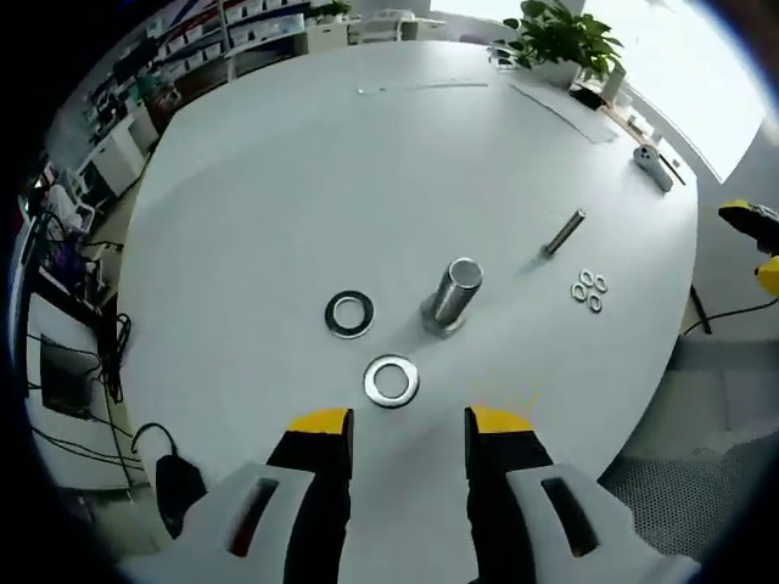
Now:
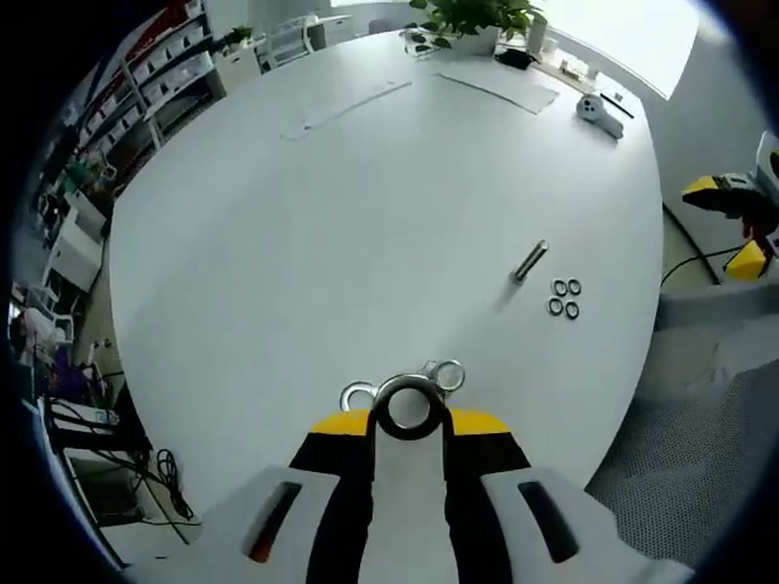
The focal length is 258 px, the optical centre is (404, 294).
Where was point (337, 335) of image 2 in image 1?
[351, 247]
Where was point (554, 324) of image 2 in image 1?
[575, 310]
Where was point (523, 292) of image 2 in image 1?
[550, 269]
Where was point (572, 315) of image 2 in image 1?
[595, 309]
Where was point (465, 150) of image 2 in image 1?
[521, 145]
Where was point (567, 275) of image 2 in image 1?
[596, 272]
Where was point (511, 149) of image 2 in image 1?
[564, 159]
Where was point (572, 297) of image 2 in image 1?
[597, 293]
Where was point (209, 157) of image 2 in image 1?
[282, 92]
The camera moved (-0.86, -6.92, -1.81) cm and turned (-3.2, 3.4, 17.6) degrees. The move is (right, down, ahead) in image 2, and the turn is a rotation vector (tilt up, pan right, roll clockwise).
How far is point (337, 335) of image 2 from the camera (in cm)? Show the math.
In image 1: (351, 247)
Lens distortion: small
With the camera's turn undone = (351, 247) rotated by (3.2, -3.4, -17.6) degrees = (320, 252)
Shift in y = 252 - 335 = -83 px
Pixels from centre = 252 - 294 = -42 px
Depth = (focal length * move down - pixels from centre * move ahead) / shift = (258 * (-6.92) - (-42) * (-1.81)) / (-83) = (-1785.36 - 76.02) / (-83) = -1861.38 / (-83) = 22.4 cm
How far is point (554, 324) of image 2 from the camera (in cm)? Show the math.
In image 1: (575, 310)
Lens distortion: too large to triangulate
Depth by eye ≈ 21.9 cm
